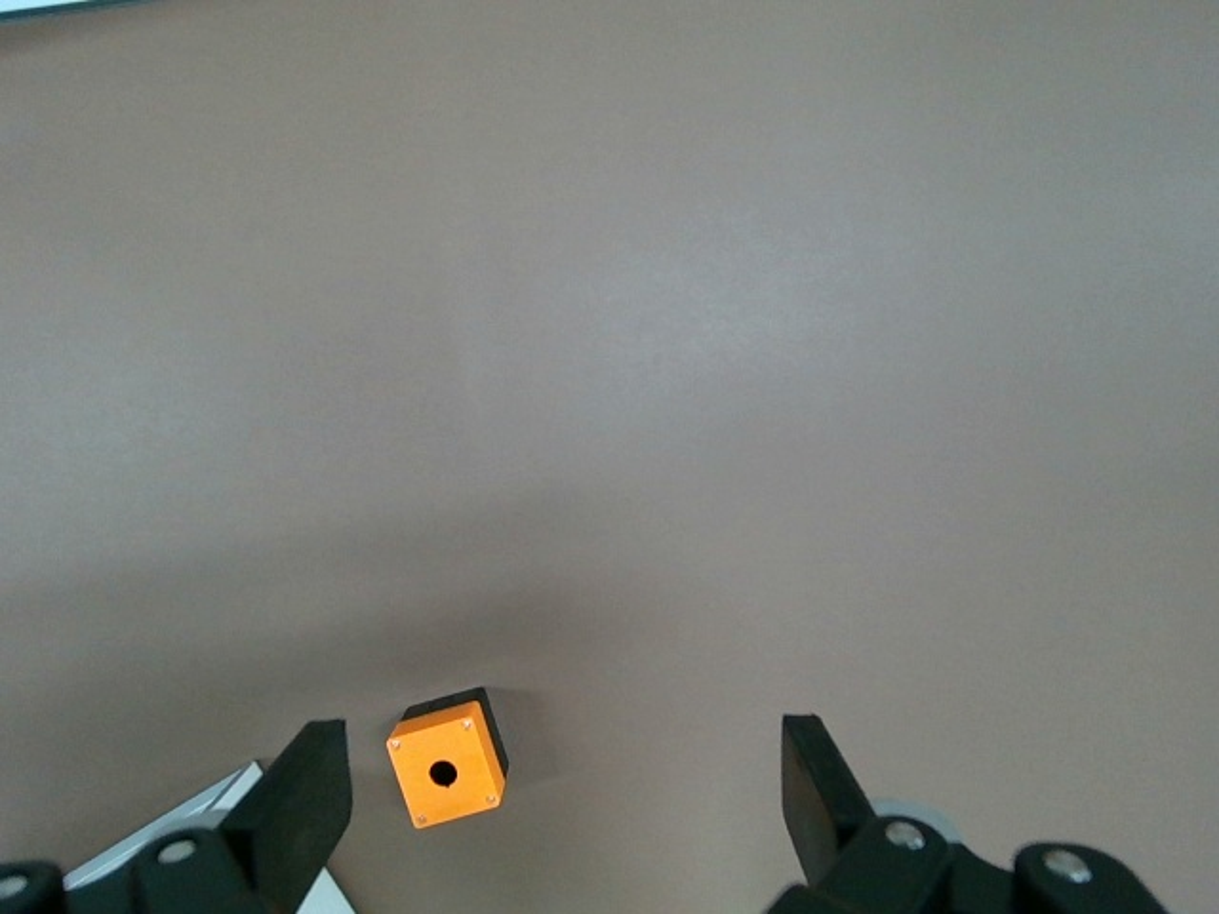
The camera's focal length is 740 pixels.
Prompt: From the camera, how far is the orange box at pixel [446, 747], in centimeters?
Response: It's 57.6 centimeters away.

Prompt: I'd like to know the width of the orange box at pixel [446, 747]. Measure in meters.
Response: About 0.086 meters across.

